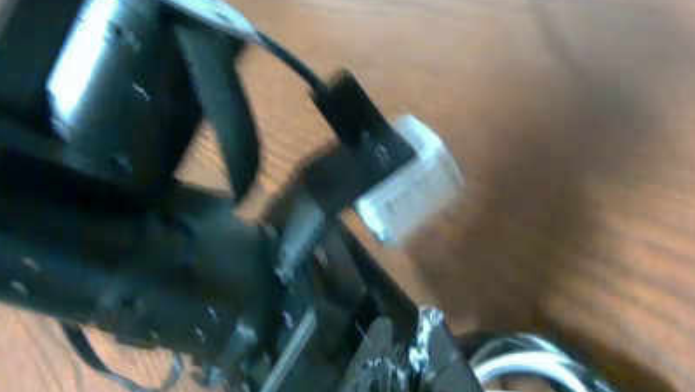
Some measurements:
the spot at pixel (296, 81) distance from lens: 22 in
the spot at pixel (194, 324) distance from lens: 8 in
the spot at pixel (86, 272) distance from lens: 7 in
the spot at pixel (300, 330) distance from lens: 8 in
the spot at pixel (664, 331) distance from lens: 10 in
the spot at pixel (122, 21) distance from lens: 6 in
